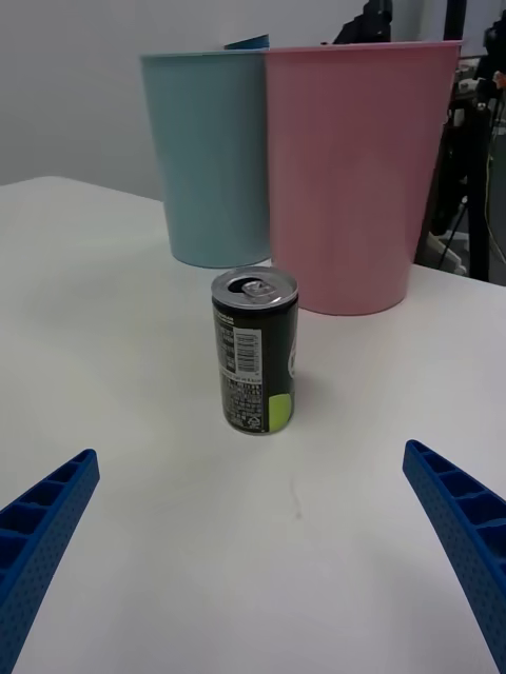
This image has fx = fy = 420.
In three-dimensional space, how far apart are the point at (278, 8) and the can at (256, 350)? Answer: Approximately 239.3 centimeters
